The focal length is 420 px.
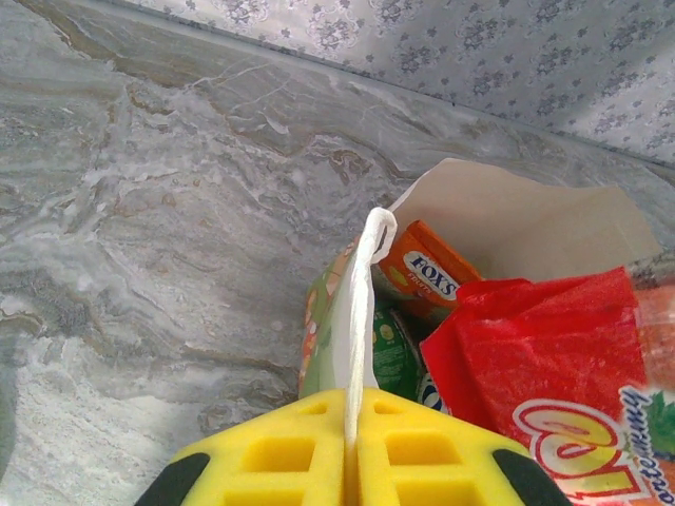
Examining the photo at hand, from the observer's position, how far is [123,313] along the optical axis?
36.8 cm

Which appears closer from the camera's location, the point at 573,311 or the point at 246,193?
the point at 573,311

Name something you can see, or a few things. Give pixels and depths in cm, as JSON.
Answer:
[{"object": "orange packet", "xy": [427, 274], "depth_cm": 26.4}, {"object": "green packet", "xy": [393, 353], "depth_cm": 29.0}]

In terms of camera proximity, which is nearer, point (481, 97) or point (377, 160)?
point (377, 160)

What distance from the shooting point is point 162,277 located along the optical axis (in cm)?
38.9

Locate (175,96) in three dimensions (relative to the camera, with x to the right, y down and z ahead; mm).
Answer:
(-187, -176, 461)

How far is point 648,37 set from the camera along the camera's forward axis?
0.51 meters

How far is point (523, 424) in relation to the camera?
14.1 centimetres

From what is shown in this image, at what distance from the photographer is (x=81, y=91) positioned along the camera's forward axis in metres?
0.43

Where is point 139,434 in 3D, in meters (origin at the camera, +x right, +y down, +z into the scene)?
(-0.168, 0.150, 0.340)

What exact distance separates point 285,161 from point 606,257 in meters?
0.34

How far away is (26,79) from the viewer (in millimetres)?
413

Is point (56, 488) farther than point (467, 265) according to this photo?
Yes

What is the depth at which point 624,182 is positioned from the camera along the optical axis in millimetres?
668

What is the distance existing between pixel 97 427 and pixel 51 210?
0.20 metres

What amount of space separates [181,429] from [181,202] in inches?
8.47

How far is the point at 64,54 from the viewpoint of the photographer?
0.44 m

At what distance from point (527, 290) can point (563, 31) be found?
511 mm
